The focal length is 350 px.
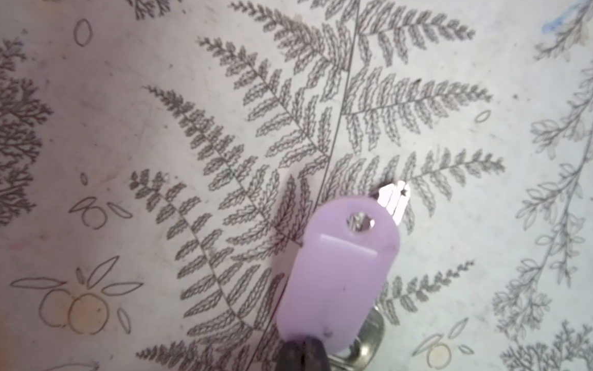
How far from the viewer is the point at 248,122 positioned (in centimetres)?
9.5

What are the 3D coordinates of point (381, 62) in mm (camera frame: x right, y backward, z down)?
(24, -96, -33)

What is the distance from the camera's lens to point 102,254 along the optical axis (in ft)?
0.312

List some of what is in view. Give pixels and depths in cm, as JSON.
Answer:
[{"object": "keys", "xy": [337, 275], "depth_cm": 9.0}, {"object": "fern-printed mat", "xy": [92, 105], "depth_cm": 9.1}]

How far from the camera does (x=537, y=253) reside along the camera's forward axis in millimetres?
105

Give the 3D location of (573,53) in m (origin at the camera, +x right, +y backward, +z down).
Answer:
(0.084, -0.100, -0.037)

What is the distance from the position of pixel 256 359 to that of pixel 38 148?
0.079 m

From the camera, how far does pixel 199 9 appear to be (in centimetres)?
9.1

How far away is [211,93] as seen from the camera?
0.093 m

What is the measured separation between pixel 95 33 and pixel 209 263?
6.5 centimetres

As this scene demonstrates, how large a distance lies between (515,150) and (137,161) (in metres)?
0.109

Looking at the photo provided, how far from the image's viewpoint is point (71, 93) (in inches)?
3.56

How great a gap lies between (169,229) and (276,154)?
0.035 m

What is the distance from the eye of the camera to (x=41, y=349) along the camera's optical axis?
0.316ft

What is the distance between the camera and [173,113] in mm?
93
